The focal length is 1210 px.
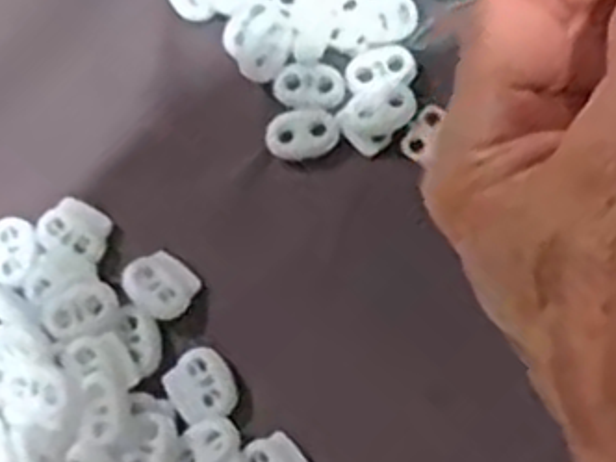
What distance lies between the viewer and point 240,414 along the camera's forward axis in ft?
1.20

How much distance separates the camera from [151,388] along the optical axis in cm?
36.8

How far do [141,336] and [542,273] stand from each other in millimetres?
182

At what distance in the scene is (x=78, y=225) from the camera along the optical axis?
383 mm

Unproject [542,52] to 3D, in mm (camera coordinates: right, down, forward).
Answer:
(46, -35, 237)

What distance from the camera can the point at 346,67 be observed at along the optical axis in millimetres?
382

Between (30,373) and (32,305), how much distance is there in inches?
0.87

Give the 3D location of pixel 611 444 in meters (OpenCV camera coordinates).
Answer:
(0.054, 0.038, 0.209)

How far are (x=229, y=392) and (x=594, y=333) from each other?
7.02 inches

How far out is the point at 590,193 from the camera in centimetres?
20.6

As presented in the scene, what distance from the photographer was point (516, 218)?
22.1cm

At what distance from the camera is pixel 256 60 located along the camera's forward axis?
1.267 feet

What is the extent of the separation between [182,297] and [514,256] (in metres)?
0.17

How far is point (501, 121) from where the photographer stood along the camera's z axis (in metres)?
0.23

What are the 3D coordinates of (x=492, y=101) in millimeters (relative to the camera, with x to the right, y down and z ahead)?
(36, -25, 234)

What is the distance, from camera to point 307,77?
1.257 feet
